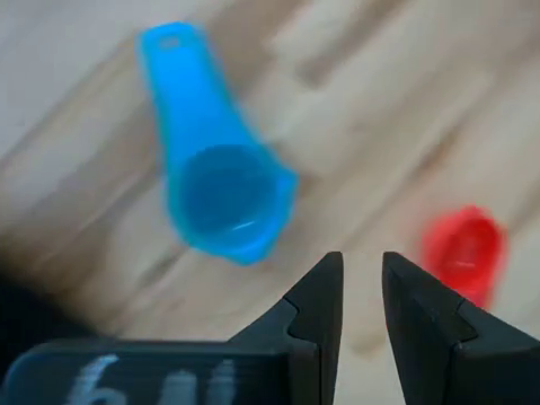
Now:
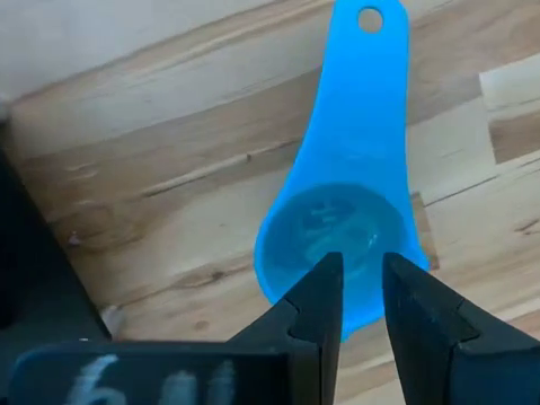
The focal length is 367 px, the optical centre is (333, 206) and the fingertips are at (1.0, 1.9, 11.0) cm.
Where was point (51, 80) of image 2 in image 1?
out of view
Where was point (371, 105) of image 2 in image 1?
[197, 92]
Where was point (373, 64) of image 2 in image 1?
[186, 67]
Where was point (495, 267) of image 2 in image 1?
[354, 163]
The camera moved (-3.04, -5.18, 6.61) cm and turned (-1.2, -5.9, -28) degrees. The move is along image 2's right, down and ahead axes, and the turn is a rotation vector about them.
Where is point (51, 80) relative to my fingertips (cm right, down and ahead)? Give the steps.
Same point in image 1: out of view, so can't triangulate
Estimated depth ≈ 15.2 cm
Right of the camera ≈ -11.9 cm
Down from the camera ≈ -5.3 cm
From the fingertips = (right, down, depth) - fingertips = (-11.9, -5.3, 15.2) - (1.0, 1.9, 11.0) = (-12.9, -7.2, 4.2) cm
Between the fingers? no
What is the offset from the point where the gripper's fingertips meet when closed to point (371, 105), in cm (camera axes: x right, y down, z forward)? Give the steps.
Same point in image 1: (197, 92)
Lens distortion: small
Corrected for the turn = (197, 92) rotated by (1.2, 5.9, 28) degrees = (305, 46)
Parallax in x = 305 - 371 = -66 px
Pixels from centre = 305 - 333 = -28 px
Depth = (focal length * move right - pixels from centre * move ahead) / parallax = (367 * (-3.04) - (-28) * 6.61) / (-66) = (-1115.68 - (-185.08)) / (-66) = -930.6 / (-66) = 14.1 cm
Right of the camera = (x - centre x) * depth / focal length = (371 - 333) * 14.1 / 367 = 1.5 cm
Down from the camera = (y - centre y) * depth / focal length = (105 - 206) * 14.1 / 367 = -3.9 cm
From the fingertips = (right, down, depth) - fingertips = (1.5, -3.9, 14.1) - (1.0, 1.9, 11.0) = (0.5, -5.8, 3.1) cm
Between the fingers? no
